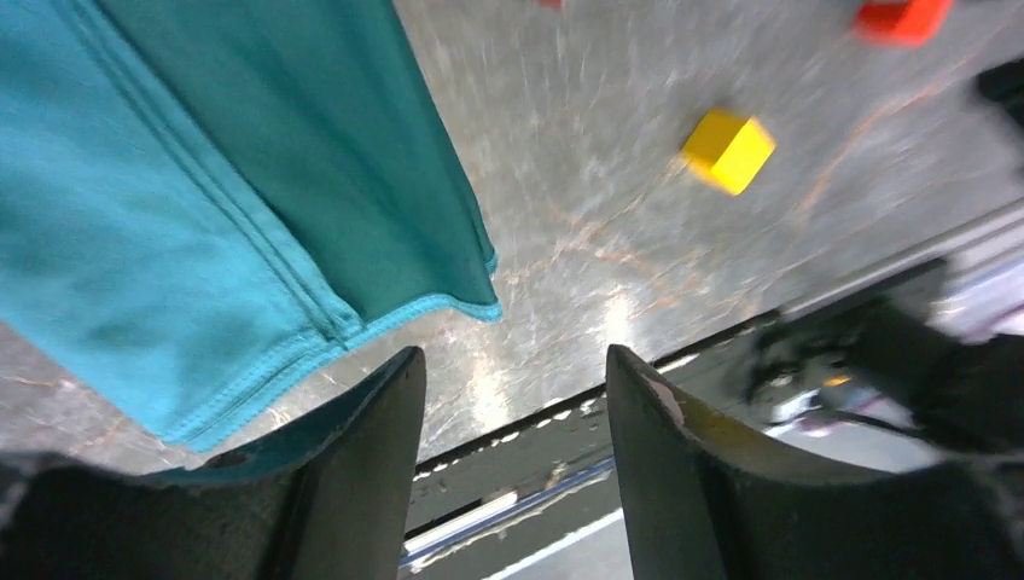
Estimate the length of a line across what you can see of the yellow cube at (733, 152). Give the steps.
Real span ≈ 3.5 cm
Edge pixels: (696, 126), (758, 170)
Span in the image = √((758 - 696)² + (170 - 126)²) = 76 px
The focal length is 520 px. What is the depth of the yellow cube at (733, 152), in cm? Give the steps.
Distance from the camera = focal length × real span / span in the image = 520 × 3.5 / 76 = 23.9 cm
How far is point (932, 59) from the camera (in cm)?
29.8
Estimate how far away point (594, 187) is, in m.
0.240
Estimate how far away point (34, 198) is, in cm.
15.3
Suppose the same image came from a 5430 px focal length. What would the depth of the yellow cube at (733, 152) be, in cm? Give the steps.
Distance from the camera = focal length × real span / span in the image = 5430 × 3.5 / 76 = 250.1 cm
